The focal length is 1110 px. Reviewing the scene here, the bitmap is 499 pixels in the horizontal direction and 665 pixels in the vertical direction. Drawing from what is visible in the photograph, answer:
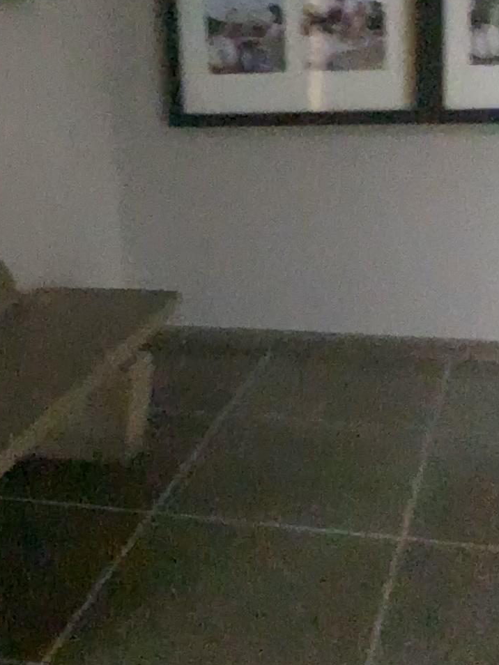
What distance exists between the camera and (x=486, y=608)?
259 centimetres

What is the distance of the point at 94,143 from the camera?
13.2 ft

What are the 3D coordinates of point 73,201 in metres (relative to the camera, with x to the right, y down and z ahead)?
(-0.63, -0.47, 3.92)

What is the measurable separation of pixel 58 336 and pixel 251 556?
2.65 ft

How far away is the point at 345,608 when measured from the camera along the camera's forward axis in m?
2.61

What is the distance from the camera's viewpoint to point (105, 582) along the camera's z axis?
2735mm

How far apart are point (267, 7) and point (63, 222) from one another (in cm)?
107

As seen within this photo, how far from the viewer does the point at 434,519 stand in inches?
118

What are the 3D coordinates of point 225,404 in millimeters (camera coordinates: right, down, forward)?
(-82, 241, 3785)

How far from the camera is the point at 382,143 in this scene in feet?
13.1

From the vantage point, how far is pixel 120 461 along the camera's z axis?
3.36m

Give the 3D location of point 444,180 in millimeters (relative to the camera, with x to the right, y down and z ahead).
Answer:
(703, -548, 3979)

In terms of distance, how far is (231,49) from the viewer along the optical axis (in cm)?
403

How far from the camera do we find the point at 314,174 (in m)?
4.10
